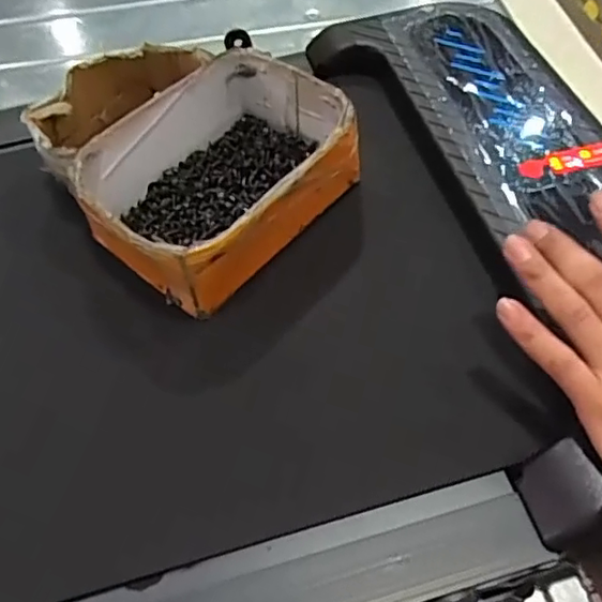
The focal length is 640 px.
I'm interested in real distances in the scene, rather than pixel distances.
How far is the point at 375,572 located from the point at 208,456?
14.7 centimetres

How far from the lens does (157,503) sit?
428mm

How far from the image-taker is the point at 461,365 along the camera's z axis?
1.369 feet

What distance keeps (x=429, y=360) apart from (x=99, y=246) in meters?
0.257

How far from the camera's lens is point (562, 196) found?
45.5 cm

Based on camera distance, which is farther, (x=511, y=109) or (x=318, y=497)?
(x=511, y=109)

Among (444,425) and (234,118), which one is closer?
(444,425)

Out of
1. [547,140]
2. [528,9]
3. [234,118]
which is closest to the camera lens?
[547,140]

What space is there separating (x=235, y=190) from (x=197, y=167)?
39mm

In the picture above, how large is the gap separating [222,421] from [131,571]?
0.360 feet

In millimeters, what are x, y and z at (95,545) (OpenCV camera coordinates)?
(-131, 156, 408)

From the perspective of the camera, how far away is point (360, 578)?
34.2 cm

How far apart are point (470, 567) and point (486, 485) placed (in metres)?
0.045

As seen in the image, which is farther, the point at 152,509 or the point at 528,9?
the point at 528,9

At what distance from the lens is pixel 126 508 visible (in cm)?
42.3

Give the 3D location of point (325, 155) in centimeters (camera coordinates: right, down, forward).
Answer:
(1.7, -9.9, 43.9)

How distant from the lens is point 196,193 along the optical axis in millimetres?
498

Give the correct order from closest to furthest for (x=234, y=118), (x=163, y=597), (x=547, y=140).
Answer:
(x=163, y=597)
(x=547, y=140)
(x=234, y=118)

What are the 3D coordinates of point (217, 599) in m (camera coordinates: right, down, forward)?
(-0.044, 0.158, 0.340)

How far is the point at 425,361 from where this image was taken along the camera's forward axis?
0.426 metres

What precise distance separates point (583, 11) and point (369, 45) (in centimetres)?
212.0

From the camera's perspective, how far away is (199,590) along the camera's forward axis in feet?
1.123

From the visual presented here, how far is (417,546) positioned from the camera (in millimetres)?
349
